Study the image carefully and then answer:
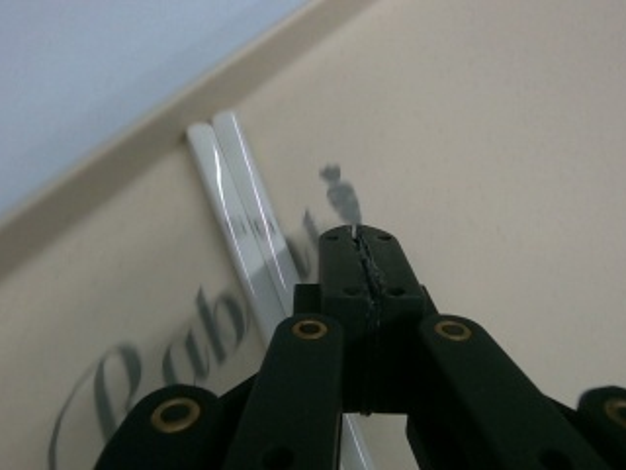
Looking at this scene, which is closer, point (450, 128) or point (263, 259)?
point (263, 259)

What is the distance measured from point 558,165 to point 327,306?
0.110 meters

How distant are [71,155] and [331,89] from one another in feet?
0.265

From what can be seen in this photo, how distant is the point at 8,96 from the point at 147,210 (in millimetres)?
56

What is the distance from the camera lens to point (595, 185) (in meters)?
0.142

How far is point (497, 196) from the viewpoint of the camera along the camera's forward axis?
0.441 feet

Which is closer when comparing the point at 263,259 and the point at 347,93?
the point at 263,259

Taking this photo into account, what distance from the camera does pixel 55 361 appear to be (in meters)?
0.103

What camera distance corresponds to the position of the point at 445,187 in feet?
0.436

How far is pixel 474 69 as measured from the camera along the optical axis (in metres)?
0.149

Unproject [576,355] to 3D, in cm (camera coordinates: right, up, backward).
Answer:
(7.7, -3.5, -12.2)

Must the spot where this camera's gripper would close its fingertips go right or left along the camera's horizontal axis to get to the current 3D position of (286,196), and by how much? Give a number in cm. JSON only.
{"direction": "left", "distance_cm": 1.8}

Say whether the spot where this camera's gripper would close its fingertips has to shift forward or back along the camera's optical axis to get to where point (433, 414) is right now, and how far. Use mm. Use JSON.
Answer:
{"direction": "back", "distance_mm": 48}

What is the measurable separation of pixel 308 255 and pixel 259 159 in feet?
0.107

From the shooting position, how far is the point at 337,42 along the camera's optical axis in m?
0.143

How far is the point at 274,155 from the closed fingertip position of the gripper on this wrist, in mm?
41

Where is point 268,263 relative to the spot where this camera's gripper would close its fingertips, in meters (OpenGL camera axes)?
(-0.023, 0.000, -0.004)

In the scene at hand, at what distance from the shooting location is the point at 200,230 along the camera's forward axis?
0.386 ft

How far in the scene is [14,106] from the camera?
0.124 m

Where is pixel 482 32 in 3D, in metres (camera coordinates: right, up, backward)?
(0.063, 0.075, -0.155)

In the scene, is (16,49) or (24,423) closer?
(24,423)

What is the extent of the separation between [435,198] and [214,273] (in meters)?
0.070

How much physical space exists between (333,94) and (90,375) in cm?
10.5

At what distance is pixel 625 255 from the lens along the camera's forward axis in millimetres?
135

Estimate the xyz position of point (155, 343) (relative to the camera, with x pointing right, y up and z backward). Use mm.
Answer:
(-40, -27, -107)
